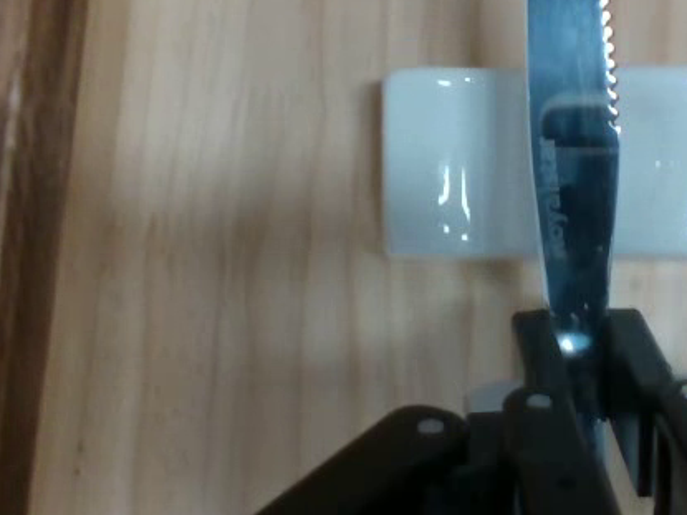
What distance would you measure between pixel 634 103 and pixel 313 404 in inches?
4.01

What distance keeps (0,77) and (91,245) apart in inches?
4.41

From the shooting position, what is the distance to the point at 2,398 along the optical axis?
14.8cm

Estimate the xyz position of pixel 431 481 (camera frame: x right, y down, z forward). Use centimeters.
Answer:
(1.2, 3.0, 13.4)

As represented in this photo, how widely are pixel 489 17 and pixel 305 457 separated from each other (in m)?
0.114

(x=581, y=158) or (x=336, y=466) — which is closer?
(x=336, y=466)

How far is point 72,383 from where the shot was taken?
254 millimetres

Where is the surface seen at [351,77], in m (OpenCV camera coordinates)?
(0.002, -0.044, 0.245)

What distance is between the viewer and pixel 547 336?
0.177 meters

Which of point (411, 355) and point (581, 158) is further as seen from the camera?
point (411, 355)

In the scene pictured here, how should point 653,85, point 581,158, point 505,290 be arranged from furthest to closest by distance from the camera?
point 505,290, point 653,85, point 581,158

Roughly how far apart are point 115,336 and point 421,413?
12.5 centimetres

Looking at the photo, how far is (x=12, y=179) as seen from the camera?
14.7 cm

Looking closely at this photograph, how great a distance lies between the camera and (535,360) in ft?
0.546

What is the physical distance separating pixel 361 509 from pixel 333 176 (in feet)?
0.431

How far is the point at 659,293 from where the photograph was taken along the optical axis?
0.742 feet

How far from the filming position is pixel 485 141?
220 millimetres

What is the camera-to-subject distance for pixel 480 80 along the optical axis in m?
0.219

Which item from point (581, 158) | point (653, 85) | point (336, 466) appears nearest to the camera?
point (336, 466)

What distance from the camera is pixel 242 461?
24.3 centimetres

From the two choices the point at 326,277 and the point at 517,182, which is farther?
the point at 326,277

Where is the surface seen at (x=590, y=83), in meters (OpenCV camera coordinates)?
(0.044, -0.031, 0.177)

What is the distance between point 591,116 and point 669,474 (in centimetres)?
6.8
